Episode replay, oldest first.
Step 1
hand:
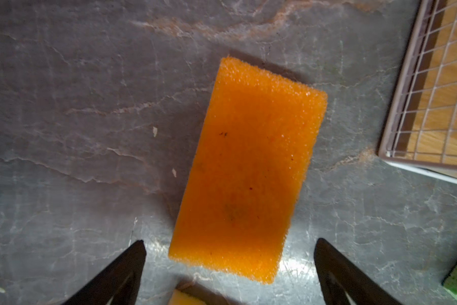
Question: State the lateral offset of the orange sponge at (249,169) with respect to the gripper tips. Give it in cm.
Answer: 1.3 cm to the right

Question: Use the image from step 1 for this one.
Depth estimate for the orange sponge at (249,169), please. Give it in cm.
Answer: 10.1 cm

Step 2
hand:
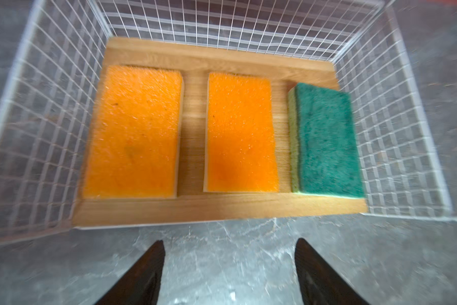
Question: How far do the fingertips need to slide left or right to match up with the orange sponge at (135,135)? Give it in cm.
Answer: 8.1 cm to the left

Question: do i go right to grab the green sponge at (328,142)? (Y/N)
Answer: Y

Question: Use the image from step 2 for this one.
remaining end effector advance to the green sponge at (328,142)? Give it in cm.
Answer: 10.5 cm

